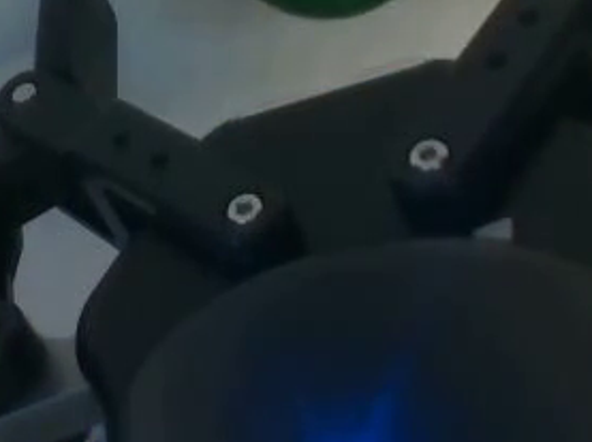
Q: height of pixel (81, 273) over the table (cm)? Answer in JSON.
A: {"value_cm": 0.0}
